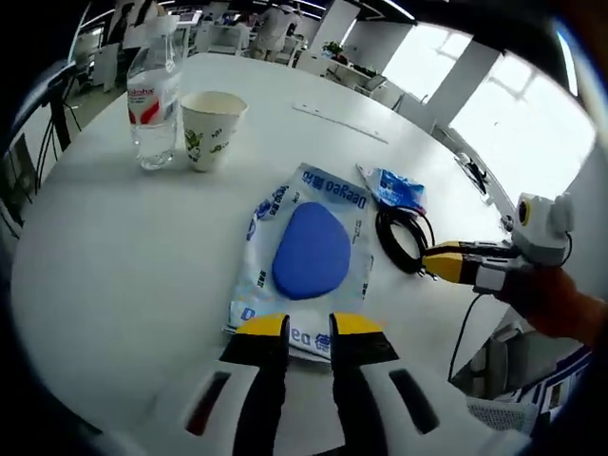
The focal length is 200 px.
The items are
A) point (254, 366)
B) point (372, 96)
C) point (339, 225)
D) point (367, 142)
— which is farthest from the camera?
point (372, 96)

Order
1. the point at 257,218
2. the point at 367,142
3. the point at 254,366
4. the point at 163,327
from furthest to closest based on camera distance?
the point at 367,142
the point at 257,218
the point at 163,327
the point at 254,366

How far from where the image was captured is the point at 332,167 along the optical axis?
311mm

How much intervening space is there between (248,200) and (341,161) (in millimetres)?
195

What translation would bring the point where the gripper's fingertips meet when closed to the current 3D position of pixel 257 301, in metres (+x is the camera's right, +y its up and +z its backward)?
(-0.038, -0.008, -0.021)

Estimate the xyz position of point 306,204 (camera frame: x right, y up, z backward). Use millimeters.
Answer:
(-4, 24, -223)

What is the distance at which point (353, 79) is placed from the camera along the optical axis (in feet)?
9.075

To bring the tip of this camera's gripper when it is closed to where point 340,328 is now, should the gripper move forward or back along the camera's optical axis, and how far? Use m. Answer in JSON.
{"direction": "back", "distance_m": 0.035}

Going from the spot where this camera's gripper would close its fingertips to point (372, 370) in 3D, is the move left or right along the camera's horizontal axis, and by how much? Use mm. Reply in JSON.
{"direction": "right", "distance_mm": 24}

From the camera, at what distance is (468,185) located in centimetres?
81.9

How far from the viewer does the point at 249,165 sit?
242mm

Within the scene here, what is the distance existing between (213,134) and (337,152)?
23.8 centimetres

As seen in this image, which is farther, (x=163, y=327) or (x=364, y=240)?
(x=364, y=240)

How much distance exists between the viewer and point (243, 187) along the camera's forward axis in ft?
0.716

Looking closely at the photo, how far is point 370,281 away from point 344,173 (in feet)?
0.593

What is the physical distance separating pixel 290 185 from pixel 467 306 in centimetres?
37.1

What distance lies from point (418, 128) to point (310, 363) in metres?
1.327

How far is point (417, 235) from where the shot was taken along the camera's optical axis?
28.8 cm

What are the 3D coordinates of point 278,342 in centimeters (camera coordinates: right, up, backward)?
(-1.4, -5.2, -7.9)

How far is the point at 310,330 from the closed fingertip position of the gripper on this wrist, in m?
0.040

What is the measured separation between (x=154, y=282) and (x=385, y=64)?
499.3 centimetres

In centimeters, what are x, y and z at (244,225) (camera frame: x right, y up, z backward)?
(-6.5, 0.1, -19.2)

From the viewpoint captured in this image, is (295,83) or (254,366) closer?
(254,366)

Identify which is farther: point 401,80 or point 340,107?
point 401,80

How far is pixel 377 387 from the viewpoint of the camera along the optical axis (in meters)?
0.045

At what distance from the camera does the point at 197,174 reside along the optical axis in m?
0.202

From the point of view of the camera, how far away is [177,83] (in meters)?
0.128
